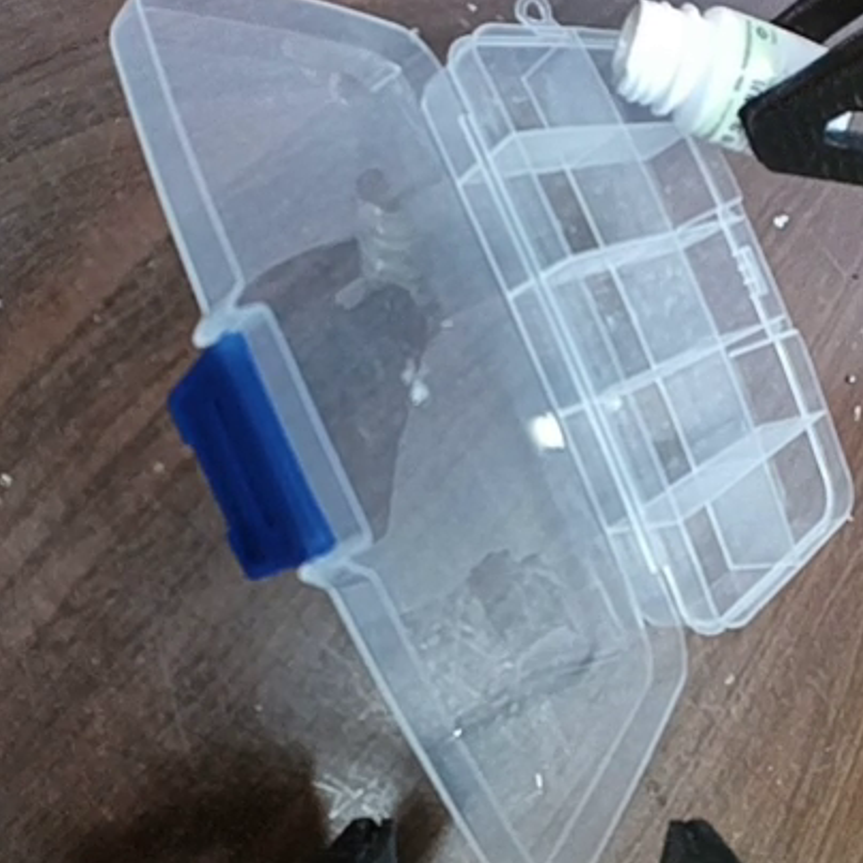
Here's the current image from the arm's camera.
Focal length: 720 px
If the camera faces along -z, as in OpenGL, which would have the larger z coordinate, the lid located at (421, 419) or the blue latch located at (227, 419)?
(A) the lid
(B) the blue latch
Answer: (B) the blue latch
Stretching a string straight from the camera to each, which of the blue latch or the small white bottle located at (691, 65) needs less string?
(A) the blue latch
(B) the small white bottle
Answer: (A) the blue latch
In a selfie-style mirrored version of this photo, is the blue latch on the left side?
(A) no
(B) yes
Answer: (A) no
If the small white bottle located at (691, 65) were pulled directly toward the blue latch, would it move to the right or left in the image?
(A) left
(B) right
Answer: (A) left
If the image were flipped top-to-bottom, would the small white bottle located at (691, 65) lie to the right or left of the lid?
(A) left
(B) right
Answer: (B) right
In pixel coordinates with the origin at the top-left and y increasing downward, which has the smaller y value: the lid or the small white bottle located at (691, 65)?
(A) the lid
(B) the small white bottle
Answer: (B) the small white bottle
